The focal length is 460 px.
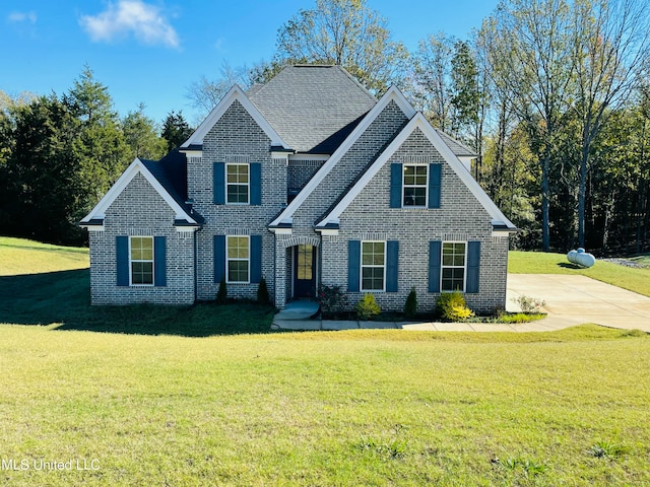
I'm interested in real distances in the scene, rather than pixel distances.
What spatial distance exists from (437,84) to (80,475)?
42629 millimetres

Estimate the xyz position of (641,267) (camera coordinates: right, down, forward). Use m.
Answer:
(19.76, 1.49, 28.58)

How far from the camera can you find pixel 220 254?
17062 mm

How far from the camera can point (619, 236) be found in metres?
46.8

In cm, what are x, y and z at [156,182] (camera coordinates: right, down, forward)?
(-587, -214, 1597)

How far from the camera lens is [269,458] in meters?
4.97

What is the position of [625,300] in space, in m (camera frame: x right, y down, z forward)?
(11.73, 2.24, 17.88)

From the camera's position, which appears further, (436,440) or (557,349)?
(557,349)

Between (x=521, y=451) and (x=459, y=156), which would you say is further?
(x=459, y=156)

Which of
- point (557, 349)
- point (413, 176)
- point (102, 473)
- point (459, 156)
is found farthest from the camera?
point (459, 156)

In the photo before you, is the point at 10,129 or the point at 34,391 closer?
the point at 34,391

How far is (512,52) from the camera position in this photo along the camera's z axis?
115 feet

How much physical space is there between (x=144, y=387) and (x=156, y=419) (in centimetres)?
132

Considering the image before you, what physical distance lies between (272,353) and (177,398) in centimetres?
306

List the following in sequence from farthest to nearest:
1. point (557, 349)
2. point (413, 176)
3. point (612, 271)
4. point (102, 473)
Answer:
point (612, 271)
point (413, 176)
point (557, 349)
point (102, 473)

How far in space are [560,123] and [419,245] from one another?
102ft

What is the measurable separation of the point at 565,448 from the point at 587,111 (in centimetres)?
3769

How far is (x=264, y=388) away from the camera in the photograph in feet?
23.1

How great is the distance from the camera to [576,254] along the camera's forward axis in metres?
26.5

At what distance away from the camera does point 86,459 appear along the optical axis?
4.91 metres

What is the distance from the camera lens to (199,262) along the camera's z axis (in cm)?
1703

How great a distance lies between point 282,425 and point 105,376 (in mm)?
3589

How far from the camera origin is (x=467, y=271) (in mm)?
15445
